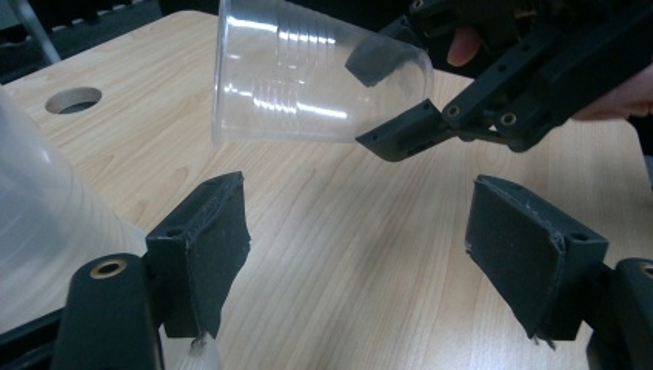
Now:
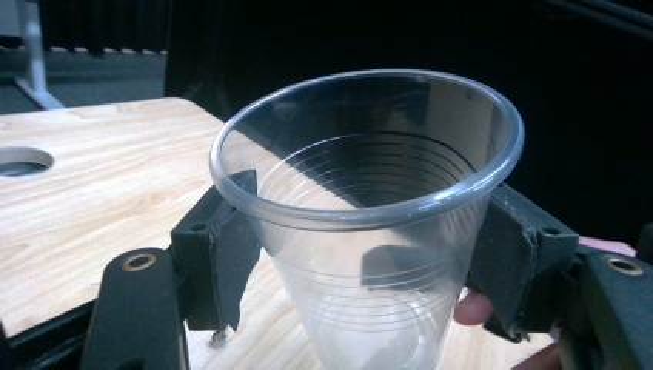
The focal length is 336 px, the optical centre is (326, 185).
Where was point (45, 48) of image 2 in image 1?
[46, 29]
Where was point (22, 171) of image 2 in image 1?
[81, 109]
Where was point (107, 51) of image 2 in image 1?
[100, 14]
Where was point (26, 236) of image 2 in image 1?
[110, 150]
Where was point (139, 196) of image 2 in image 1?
[184, 99]
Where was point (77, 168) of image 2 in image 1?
[123, 92]
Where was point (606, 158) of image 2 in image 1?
out of view
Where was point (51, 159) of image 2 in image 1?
[99, 92]
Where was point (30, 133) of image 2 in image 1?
[71, 76]
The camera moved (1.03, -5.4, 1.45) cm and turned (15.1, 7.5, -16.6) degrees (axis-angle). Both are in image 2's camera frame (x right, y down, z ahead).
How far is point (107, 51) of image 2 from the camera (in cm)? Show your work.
Match in image 1: (100, 14)
Lens distortion: small
Corrected for the turn = (100, 14) rotated by (-15.1, -7.5, 16.6) degrees = (109, 44)
Shift in y = 44 - 51 = -7 px, too small to triangulate
Estimated depth ≈ 205.6 cm
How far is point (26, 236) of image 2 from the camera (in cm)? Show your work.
Match in image 1: (110, 150)
Lens distortion: small
Corrected for the turn = (110, 150) rotated by (-15.1, -7.5, 16.6) degrees = (55, 167)
Shift in y = 167 - 236 = -69 px
Pixels from centre = 167 - 185 = -18 px
Depth = (focal length × move down - pixels from centre × move ahead) / shift = (336 × (-5.4) - (-18) × 1.45) / (-69) = (-1814.4 - (-26.1)) / (-69) = -1788.3 / (-69) = 25.9 cm
